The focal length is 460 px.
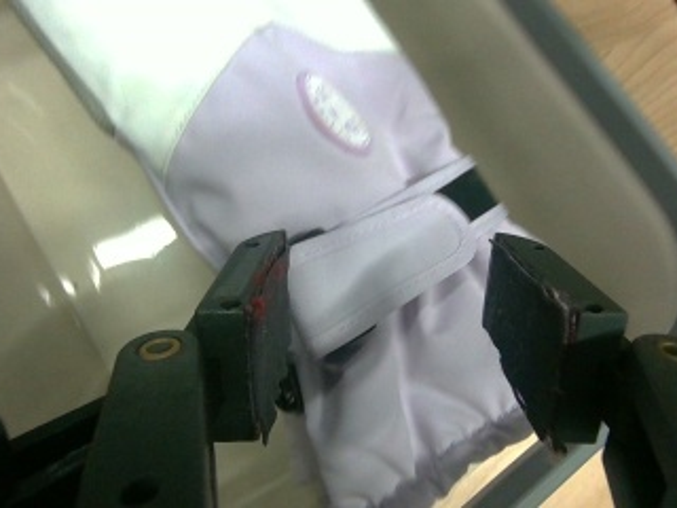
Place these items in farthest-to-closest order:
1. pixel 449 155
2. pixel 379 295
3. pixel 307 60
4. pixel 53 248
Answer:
pixel 53 248 → pixel 449 155 → pixel 307 60 → pixel 379 295

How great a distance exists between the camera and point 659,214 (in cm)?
14.6

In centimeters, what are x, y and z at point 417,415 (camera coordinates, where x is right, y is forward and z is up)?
(2.0, 11.5, -4.1)

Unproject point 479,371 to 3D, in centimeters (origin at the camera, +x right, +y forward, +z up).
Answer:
(3.6, 11.8, -3.0)

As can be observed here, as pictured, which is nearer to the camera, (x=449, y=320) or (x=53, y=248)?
(x=449, y=320)

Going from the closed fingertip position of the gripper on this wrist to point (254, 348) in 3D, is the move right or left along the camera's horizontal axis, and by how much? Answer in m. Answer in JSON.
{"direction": "left", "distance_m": 0.025}

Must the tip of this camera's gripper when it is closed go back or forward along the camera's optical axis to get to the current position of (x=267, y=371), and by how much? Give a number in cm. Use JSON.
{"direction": "back", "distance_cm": 3.4}

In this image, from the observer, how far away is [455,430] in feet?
0.378

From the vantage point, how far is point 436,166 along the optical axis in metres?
0.140

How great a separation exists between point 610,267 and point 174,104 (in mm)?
156

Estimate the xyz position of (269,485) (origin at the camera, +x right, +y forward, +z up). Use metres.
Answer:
(-0.024, 0.161, -0.081)

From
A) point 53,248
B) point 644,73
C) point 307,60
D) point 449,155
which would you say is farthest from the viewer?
point 644,73

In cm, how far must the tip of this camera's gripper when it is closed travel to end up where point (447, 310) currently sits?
2.0

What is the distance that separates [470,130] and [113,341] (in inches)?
6.50

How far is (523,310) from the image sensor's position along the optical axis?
0.083 meters

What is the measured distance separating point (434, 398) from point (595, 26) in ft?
0.858

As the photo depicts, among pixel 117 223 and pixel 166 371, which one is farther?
pixel 117 223

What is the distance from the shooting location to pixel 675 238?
0.470 ft

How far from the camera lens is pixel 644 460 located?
6.0cm

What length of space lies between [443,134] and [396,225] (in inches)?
2.14

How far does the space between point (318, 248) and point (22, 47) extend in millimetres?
181

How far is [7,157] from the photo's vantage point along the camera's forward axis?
7.16 inches

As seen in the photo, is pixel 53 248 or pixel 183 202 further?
pixel 53 248

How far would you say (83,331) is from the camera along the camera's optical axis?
16.8 cm

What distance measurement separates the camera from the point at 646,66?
26.6 cm

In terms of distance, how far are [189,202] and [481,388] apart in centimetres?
8.7

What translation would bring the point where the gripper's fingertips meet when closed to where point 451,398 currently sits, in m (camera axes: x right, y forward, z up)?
(0.017, 0.004, -0.030)
